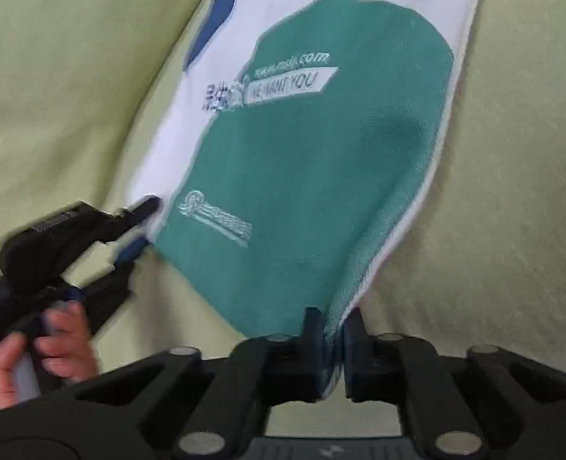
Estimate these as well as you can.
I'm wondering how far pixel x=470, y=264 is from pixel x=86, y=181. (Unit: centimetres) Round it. 76 centimetres
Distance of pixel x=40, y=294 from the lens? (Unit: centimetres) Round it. 30 centimetres
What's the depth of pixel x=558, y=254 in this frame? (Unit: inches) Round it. 5 inches
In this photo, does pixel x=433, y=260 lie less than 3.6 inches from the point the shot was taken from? No
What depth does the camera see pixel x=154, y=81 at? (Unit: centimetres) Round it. 62 centimetres
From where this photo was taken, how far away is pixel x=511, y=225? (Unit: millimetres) 131 millimetres
